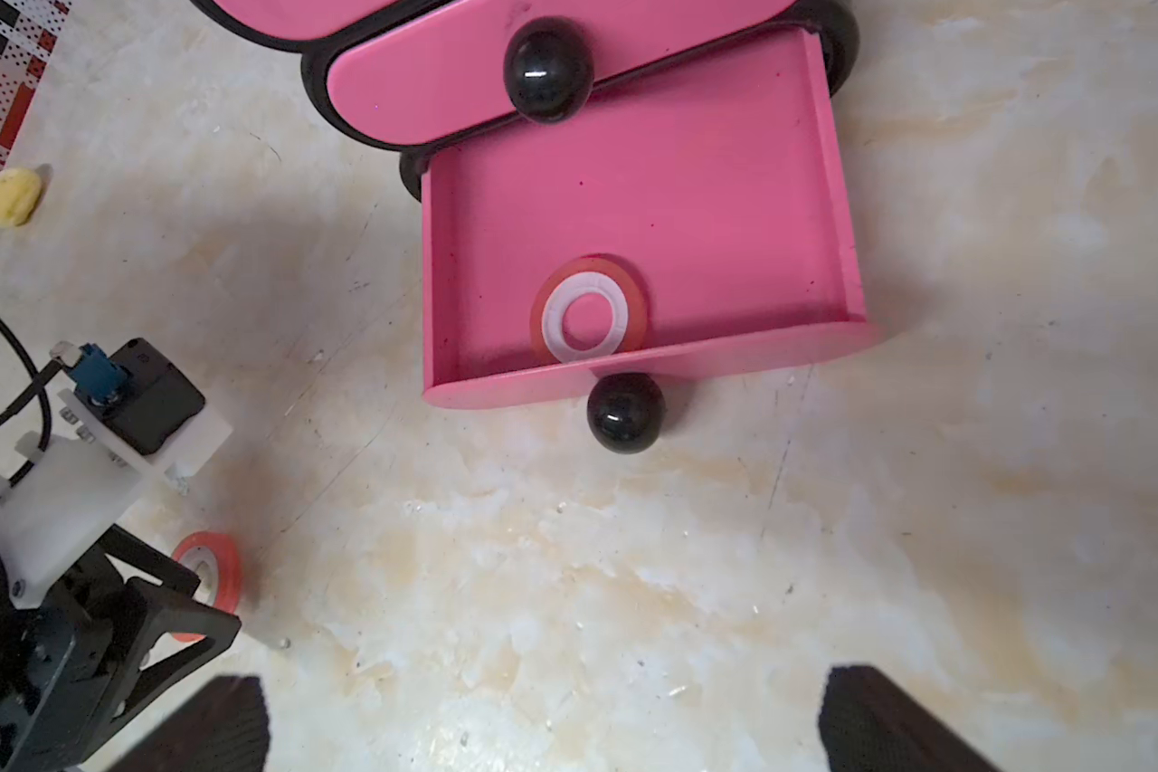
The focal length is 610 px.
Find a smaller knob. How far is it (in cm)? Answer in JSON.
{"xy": [551, 71], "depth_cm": 19.9}
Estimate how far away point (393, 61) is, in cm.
21.3
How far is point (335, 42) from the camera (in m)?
0.209
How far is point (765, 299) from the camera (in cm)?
25.2
